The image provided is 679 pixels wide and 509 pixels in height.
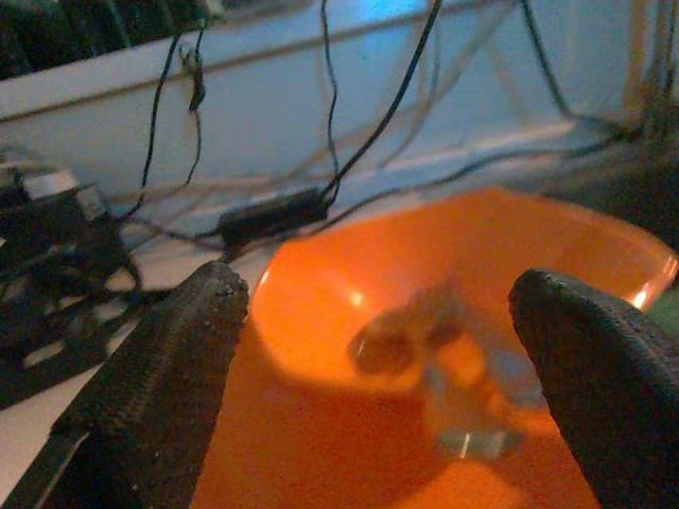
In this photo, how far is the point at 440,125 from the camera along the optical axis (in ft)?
1.75

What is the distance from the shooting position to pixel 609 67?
51.2 cm

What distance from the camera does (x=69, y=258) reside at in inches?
18.31

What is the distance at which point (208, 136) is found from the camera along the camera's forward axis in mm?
526

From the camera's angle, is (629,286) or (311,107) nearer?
(629,286)

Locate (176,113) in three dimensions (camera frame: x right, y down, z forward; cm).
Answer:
(-19.7, -16.9, 51.4)

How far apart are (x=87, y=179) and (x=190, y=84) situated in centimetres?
18.9

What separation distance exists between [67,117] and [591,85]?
25.24 inches

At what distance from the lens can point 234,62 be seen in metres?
0.49

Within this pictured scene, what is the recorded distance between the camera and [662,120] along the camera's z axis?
48.1cm

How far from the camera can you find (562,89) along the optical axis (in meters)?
0.52

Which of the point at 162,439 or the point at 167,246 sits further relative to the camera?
the point at 167,246

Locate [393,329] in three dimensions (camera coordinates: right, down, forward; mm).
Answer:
(30, 44, 253)

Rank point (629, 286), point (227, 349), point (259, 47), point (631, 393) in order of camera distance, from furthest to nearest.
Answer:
point (259, 47) > point (629, 286) > point (227, 349) > point (631, 393)

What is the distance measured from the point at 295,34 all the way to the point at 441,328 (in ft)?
1.25

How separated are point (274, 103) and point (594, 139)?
0.40 meters

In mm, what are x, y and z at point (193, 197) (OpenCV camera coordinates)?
(-190, -73, 555)

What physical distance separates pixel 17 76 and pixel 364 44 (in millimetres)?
423

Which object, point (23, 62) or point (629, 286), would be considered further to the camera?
point (23, 62)

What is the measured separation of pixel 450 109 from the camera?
1.726 ft

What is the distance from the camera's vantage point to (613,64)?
1.673ft

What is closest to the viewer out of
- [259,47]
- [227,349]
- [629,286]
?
[227,349]

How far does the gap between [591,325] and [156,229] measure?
1.843ft
